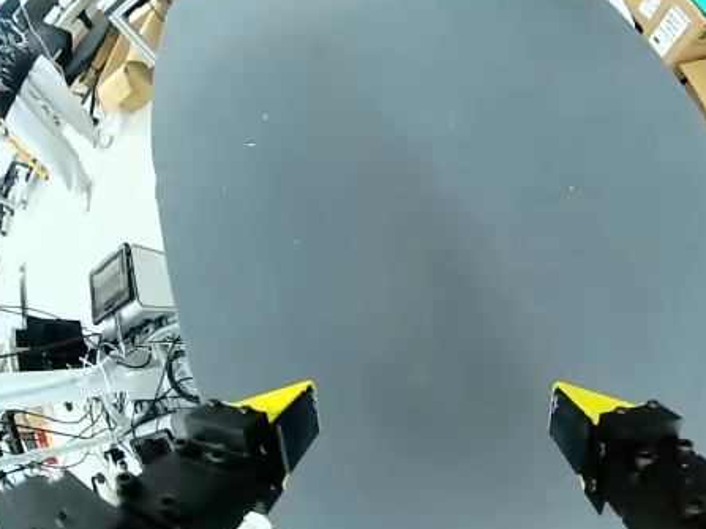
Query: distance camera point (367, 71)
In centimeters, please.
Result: It's 31.4 cm away.
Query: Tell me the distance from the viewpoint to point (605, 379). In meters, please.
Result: It's about 0.219 m away.
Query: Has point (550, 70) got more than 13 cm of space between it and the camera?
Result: Yep.
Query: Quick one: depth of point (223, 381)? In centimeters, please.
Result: It's about 30.0 cm away.
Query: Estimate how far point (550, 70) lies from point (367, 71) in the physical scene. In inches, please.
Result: About 8.0 in apart.
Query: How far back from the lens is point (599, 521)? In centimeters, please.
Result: About 19.1 cm.
